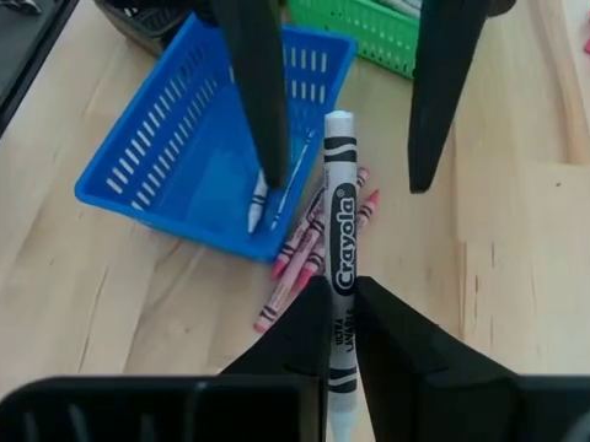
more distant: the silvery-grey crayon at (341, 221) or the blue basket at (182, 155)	The blue basket
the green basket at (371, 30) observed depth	278 mm
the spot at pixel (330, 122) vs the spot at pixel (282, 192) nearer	The spot at pixel (330, 122)
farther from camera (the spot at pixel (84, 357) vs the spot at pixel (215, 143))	The spot at pixel (215, 143)
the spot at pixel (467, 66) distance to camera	98 mm
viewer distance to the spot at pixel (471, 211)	249 mm
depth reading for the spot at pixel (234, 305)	235 mm
